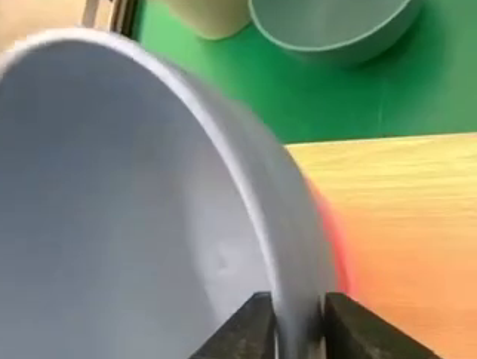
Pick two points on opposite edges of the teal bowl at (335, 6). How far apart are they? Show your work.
True span ≈ 13.5 cm
Edge pixels: (251, 11), (418, 11)
Span in pixels = 418 - 251 = 167 px
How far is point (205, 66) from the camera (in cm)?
50.7
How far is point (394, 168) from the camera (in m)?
0.243
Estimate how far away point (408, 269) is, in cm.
23.0
